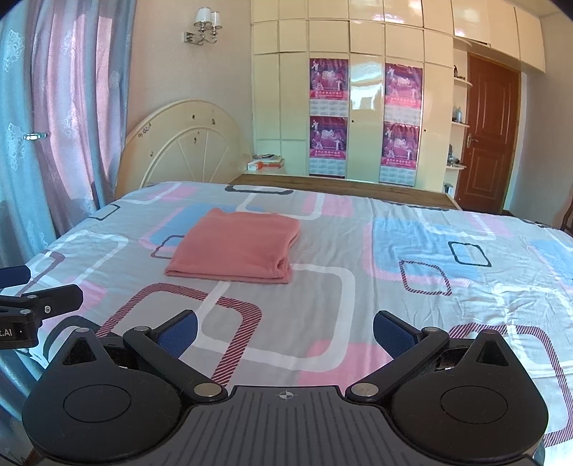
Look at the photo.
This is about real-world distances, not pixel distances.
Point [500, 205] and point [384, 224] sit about 3476 mm from each other.
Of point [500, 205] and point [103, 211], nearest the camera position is point [103, 211].
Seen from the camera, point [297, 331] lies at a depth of 392 mm.
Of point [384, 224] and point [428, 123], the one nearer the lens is point [384, 224].
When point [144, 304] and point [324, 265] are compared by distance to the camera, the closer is point [144, 304].
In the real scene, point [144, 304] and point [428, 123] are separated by 2880 mm, point to point.
